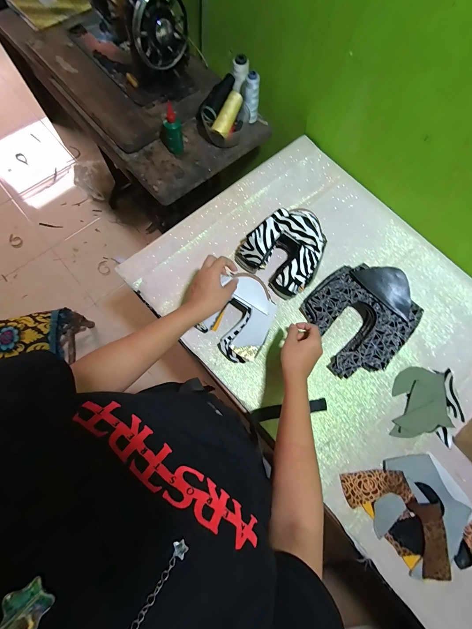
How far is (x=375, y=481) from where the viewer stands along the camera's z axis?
51.6cm

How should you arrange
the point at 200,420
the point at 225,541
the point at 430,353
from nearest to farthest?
the point at 225,541
the point at 200,420
the point at 430,353

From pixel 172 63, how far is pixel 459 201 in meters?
0.731

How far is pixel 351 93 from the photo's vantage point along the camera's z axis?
2.020 feet

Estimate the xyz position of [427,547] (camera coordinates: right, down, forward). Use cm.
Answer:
(33.8, 41.1, 48.7)

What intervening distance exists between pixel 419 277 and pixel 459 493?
44.2cm

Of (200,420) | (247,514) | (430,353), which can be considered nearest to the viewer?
(247,514)

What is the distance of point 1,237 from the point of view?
1479 millimetres

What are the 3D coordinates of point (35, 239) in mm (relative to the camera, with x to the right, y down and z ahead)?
(-1072, -399, 1473)

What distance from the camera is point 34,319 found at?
3.142ft

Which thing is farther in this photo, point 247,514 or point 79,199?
point 79,199

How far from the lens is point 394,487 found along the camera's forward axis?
1.678 feet

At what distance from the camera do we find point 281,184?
698 mm

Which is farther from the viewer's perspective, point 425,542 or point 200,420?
point 425,542

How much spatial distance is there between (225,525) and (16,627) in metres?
0.116

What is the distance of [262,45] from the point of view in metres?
0.695

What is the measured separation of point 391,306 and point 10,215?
1.878 metres

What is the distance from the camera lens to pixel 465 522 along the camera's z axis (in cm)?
49.3

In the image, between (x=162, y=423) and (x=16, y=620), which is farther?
(x=162, y=423)

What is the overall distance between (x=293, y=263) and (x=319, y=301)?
0.097 m

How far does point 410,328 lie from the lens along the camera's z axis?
20.94 inches

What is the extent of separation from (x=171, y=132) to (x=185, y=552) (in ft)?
2.634

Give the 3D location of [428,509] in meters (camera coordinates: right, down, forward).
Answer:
(0.346, 0.350, 0.496)
